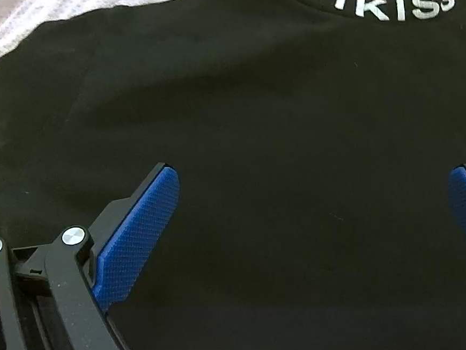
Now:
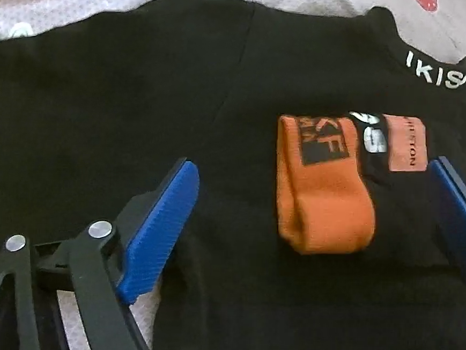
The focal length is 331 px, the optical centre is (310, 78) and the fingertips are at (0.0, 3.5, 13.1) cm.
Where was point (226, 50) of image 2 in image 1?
[76, 59]
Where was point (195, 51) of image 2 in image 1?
[48, 68]
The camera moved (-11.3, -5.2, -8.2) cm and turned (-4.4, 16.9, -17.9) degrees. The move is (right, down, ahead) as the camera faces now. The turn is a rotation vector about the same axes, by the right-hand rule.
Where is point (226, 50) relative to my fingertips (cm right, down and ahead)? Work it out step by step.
Match in image 1: (76, 59)
Lens distortion: too large to triangulate
Depth by eye ≈ 19.2 cm
Right of the camera = (x - centre x) · depth / focal length = (226 - 310) · 19.2 / 331 = -4.9 cm
Down from the camera = (y - centre y) · depth / focal length = (50 - 78) · 19.2 / 331 = -1.6 cm
Offset = (right, down, depth) - fingertips = (-4.9, -1.6, 19.2) - (0.0, 3.5, 13.1) = (-4.9, -5.1, 6.1) cm
Between the fingers? no
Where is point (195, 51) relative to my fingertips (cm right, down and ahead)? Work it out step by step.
Match in image 1: (48, 68)
Lens distortion: too large to triangulate
Depth by eye ≈ 17.8 cm
Right of the camera ≈ -6.5 cm
Down from the camera ≈ -1.5 cm
Offset = (right, down, depth) - fingertips = (-6.5, -1.5, 17.8) - (0.0, 3.5, 13.1) = (-6.5, -5.0, 4.7) cm
Between the fingers? no
